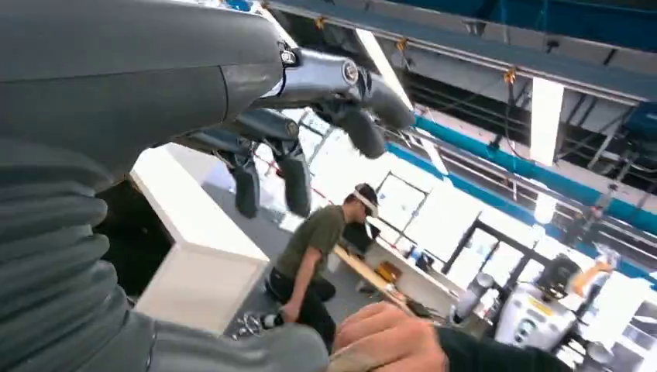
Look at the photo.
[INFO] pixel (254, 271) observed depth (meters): 0.71
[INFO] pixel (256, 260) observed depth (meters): 0.70
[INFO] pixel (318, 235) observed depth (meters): 2.17
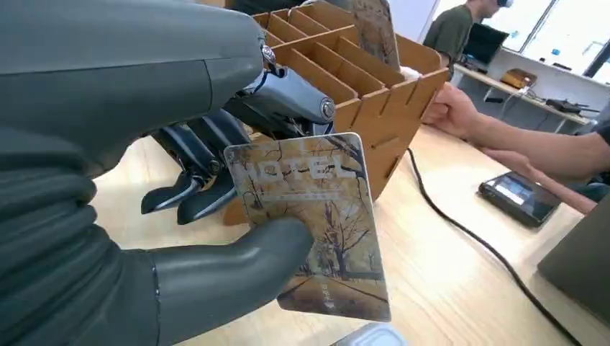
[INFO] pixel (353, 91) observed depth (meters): 0.24
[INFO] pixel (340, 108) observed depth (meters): 0.23
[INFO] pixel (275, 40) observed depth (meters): 0.32
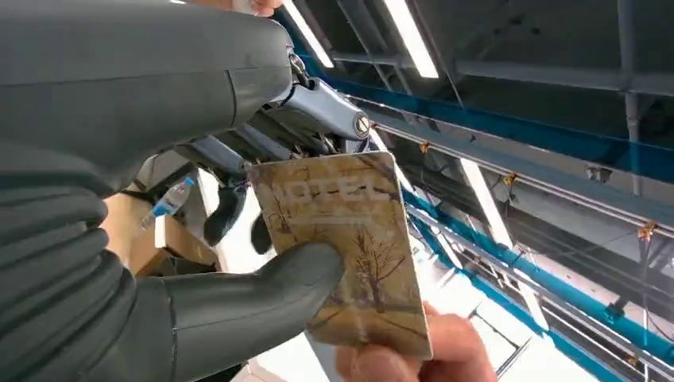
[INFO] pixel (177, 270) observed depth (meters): 0.74
